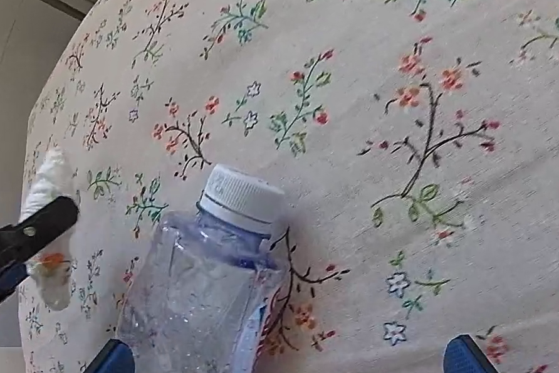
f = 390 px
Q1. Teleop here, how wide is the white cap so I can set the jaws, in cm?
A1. around 2.0 cm

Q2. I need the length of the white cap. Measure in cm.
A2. around 3.1 cm

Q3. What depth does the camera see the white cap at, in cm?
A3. around 14.4 cm

